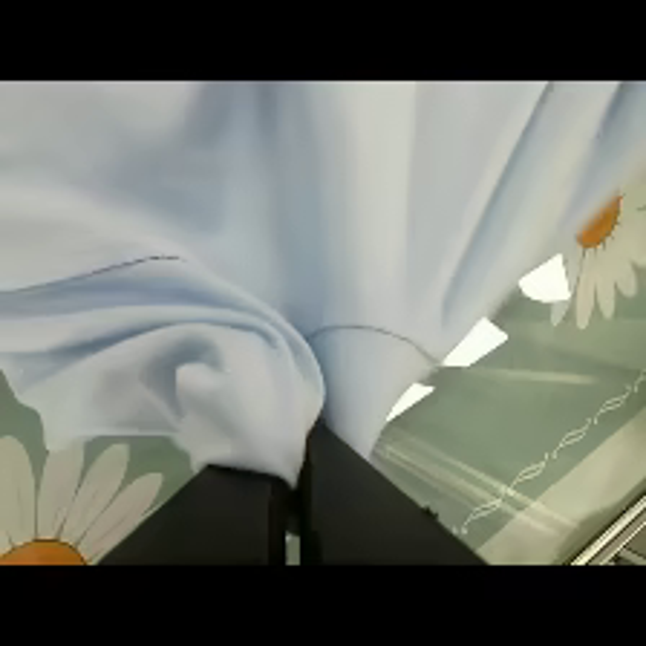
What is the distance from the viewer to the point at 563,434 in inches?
15.22

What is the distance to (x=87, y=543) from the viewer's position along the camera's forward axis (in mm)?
262

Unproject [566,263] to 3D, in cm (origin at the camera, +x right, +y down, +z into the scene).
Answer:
(13.8, -3.7, 36.0)

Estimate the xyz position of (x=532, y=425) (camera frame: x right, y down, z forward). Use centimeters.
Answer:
(12.4, 4.9, 37.2)

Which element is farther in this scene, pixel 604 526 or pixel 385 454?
pixel 604 526

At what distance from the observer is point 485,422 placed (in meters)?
0.354

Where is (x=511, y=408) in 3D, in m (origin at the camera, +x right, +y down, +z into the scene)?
(0.110, 0.039, 0.362)

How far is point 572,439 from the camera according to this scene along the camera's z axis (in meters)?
0.391

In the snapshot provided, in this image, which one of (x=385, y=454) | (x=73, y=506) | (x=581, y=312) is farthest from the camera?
(x=581, y=312)

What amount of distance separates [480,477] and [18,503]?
225 mm

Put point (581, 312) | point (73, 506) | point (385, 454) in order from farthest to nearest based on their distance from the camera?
point (581, 312), point (385, 454), point (73, 506)

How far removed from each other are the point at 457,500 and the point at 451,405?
0.053 meters

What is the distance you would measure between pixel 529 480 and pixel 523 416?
0.128ft

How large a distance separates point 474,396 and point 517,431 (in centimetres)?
4.0

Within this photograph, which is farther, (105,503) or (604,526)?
(604,526)

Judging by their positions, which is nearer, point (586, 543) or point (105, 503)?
point (105, 503)

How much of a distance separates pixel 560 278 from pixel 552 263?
1.1 cm

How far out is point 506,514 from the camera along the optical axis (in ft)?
1.233

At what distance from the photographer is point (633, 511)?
0.426m

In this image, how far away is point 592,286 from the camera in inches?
14.76

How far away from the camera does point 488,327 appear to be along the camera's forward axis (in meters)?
0.342

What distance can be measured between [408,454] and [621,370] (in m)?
0.155

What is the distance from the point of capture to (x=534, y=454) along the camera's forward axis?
1.239 feet
